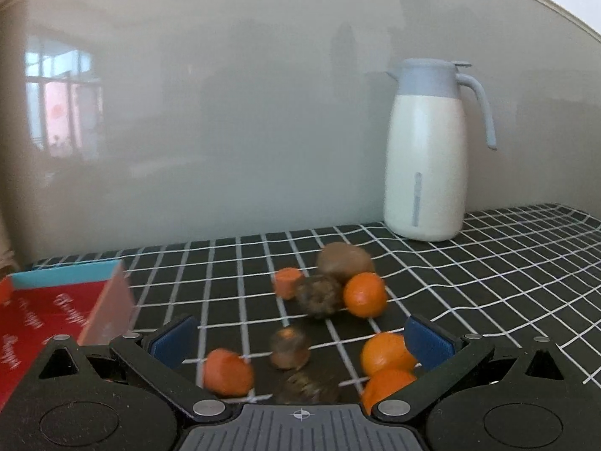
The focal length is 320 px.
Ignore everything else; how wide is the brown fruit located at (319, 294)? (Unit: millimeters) About 44 millimeters.
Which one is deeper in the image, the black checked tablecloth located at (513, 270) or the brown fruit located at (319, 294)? Probably the black checked tablecloth.
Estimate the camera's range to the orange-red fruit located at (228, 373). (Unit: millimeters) 197 millimeters, roughly.
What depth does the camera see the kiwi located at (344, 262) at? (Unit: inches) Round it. Maybe 12 inches.
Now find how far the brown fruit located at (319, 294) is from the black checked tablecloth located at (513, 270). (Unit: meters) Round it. roughly 0.27 meters
